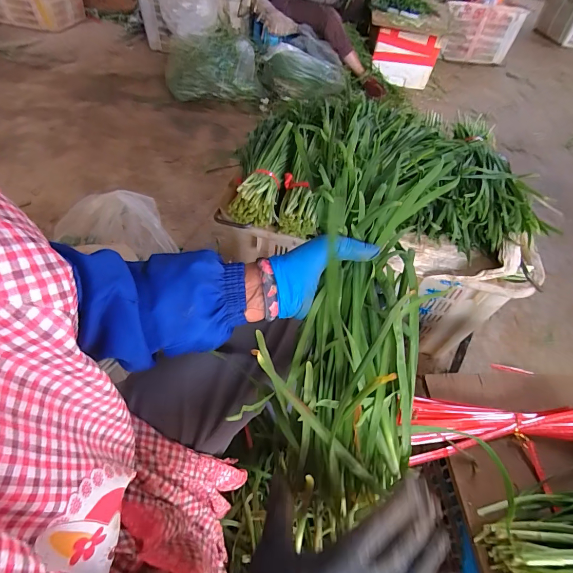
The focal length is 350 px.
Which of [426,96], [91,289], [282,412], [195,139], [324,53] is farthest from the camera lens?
[426,96]

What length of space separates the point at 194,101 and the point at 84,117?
0.52 meters

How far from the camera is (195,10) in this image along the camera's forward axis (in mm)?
1693

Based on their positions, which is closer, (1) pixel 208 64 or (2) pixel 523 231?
(2) pixel 523 231

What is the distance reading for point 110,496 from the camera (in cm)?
25.0

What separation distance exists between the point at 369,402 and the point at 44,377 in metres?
0.25

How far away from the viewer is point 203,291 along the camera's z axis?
320mm

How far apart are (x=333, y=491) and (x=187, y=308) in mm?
209

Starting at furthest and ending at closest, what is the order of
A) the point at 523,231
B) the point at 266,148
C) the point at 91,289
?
the point at 266,148
the point at 523,231
the point at 91,289

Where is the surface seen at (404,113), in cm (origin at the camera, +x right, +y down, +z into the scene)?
(27.1, -39.6, 79.3)

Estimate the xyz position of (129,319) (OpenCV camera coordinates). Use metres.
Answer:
(-0.142, 0.030, 0.313)

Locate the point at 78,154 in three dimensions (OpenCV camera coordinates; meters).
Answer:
(-0.851, -0.542, 1.420)

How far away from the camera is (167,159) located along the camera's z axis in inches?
57.65

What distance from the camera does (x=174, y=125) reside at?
1597 millimetres

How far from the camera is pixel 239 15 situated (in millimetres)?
2026

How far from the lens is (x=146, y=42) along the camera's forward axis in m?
2.24

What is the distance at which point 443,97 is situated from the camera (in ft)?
6.70

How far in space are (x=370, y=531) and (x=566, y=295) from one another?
4.069 feet

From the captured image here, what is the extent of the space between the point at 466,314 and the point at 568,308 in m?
0.63

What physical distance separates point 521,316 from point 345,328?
102.8 centimetres

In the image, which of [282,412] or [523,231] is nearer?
[282,412]

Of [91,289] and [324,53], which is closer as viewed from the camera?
[91,289]

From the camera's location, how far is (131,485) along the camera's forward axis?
1.167 feet
